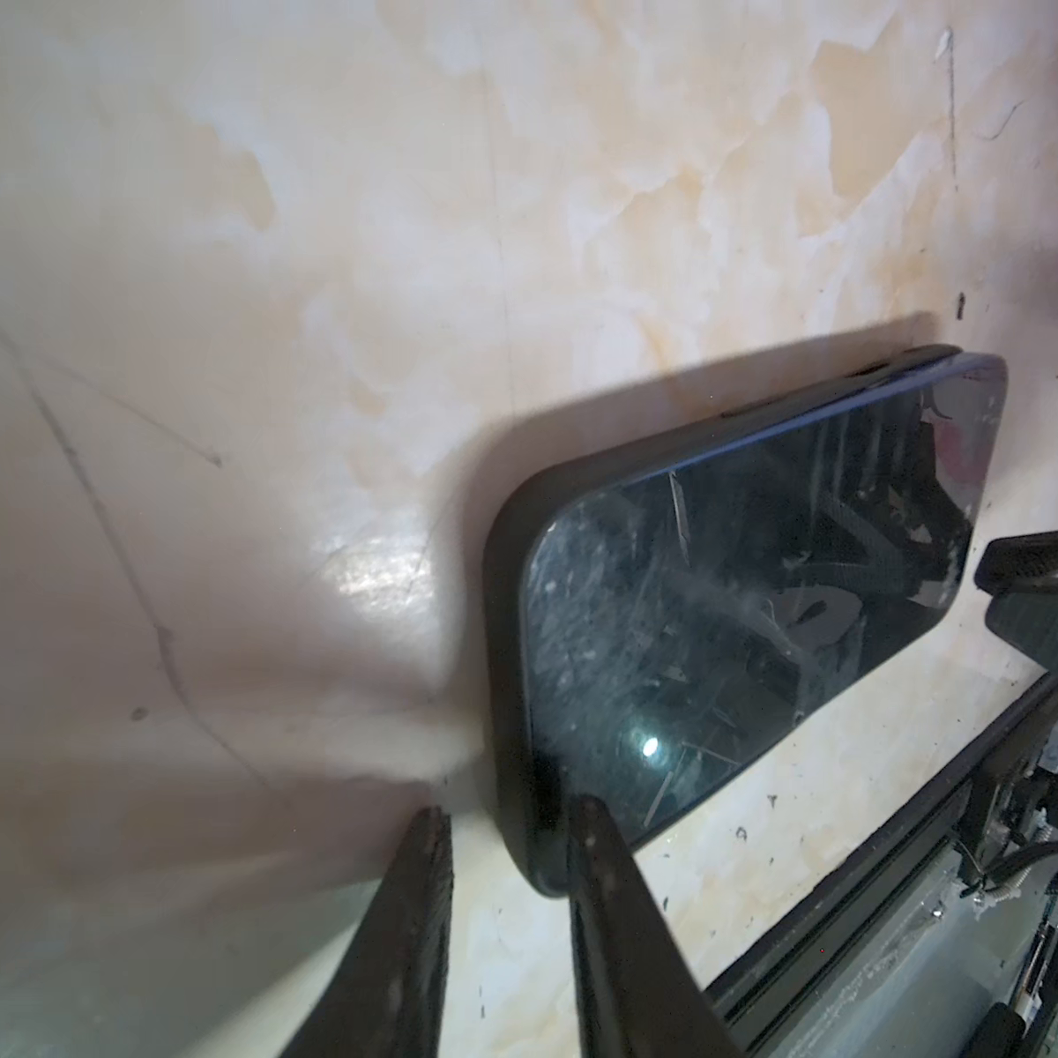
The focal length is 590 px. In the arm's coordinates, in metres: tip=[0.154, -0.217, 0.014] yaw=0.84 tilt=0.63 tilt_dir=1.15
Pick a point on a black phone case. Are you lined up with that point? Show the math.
Black phone case: at (503, 642)
Where the gripper would land if lowered straight down: (499, 847)
Error right in the image ~ 0.001 m
Error up in the image ~ 0.033 m
Image right, in the arm's axes = (cos(yaw), sin(yaw)) = (cos(0.84), sin(0.84)) = (0.667, 0.745)
Image up, in the arm's axes = (-sin(yaw), cos(yaw)) = (-0.745, 0.667)
Move = error right * image right + error up * image up = 0.001 * (0.667, 0.745) + 0.033 * (-0.745, 0.667) = (-0.024, 0.023) m
Target = tip + move = (0.154, -0.217) + (-0.024, 0.023) = (0.130, -0.194) m
Length of the move = sqrt((-0.024)**2 + 0.023**2) = 0.033 m
Lined up (within 0.02 m)? 0.033 >= 0.02, so no
